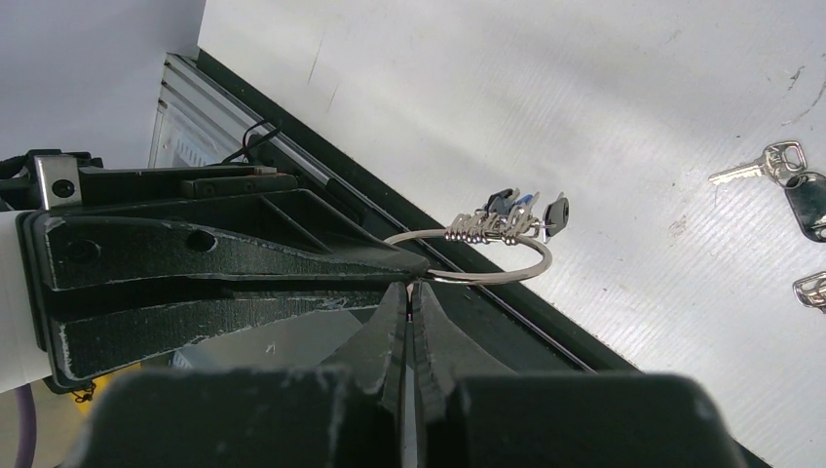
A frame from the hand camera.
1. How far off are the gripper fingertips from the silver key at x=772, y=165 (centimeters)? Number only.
28.8
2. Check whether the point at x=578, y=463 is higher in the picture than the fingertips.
no
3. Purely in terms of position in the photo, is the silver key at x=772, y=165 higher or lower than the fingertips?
higher
